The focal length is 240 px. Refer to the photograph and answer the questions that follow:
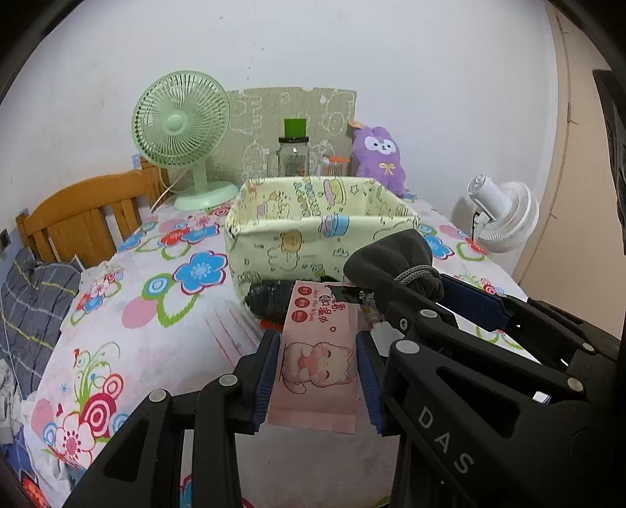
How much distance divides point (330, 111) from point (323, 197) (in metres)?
0.41

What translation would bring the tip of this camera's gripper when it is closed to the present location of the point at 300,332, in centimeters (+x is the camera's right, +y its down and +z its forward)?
(-0.8, -0.4, -0.9)

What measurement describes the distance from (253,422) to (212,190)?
592 mm

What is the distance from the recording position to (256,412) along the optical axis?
0.222ft

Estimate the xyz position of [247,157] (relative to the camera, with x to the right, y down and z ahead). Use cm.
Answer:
(-19.2, -33.0, 60.9)

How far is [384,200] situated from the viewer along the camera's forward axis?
29.9 cm

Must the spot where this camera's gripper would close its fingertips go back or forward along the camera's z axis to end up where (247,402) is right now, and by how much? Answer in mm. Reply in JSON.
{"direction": "back", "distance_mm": 62}

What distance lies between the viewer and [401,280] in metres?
0.12

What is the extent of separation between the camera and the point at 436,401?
4.5cm

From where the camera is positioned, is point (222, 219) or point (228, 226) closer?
point (228, 226)

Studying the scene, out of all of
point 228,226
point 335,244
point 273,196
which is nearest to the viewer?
point 228,226

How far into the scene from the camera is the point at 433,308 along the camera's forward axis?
0.09 metres

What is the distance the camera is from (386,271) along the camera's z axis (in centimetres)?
13.4

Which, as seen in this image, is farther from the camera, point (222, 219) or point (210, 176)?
point (210, 176)

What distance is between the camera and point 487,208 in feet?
2.06

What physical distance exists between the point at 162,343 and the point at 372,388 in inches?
8.89

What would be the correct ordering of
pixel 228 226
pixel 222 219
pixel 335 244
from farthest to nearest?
pixel 222 219 → pixel 335 244 → pixel 228 226

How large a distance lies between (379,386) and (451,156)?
88.2 centimetres

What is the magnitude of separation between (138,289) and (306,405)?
30.1 cm

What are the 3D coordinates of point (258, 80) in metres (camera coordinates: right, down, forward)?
(-0.152, -0.518, 0.478)

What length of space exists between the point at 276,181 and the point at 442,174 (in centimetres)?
67.5

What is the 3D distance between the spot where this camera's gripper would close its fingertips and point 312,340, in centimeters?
1.2

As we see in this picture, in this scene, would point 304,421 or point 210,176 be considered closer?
point 304,421

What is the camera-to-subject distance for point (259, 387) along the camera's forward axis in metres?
0.07

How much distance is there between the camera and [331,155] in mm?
643

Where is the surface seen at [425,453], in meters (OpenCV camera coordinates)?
(0.026, 0.042, 0.040)

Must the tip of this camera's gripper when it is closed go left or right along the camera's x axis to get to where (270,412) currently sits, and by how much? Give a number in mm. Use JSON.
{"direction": "left", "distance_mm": 21}
